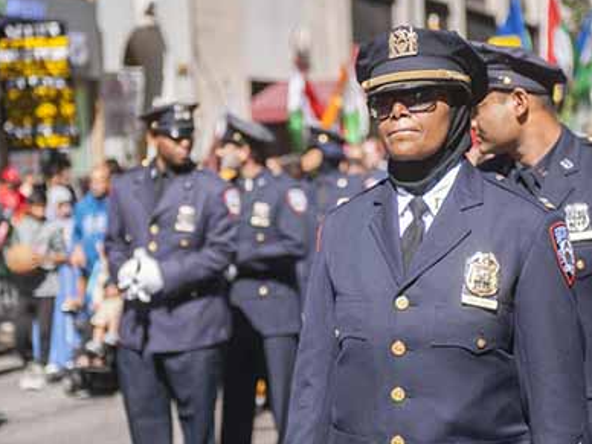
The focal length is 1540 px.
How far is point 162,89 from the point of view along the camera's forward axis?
90.1 feet

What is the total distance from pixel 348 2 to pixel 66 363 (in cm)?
2050

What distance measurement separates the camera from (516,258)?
12.3 ft

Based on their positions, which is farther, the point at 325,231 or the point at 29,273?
the point at 29,273

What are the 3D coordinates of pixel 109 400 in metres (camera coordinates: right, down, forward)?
(-1.65, 1.57, 13.55)

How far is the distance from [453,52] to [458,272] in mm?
552

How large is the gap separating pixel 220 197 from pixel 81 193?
37.1 feet

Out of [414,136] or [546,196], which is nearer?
[414,136]

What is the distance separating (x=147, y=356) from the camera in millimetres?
8338

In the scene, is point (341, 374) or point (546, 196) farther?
point (546, 196)

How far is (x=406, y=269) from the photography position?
3.80 meters

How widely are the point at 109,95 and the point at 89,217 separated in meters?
8.72

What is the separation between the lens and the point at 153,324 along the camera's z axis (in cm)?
830

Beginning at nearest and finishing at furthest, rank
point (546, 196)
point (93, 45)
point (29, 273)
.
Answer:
point (546, 196)
point (29, 273)
point (93, 45)

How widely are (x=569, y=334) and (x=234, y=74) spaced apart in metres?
25.3

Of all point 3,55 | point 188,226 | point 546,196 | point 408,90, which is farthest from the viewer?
point 3,55

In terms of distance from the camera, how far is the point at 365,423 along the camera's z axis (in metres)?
3.80

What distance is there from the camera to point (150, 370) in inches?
329

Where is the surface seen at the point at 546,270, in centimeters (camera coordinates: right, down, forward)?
(61, 12, 375)

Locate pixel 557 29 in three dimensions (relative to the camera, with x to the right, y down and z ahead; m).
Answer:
(3.22, -2.37, 18.89)

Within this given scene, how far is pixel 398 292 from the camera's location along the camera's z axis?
3768 mm

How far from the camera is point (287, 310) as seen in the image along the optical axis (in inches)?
383

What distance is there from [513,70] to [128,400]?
12.1ft
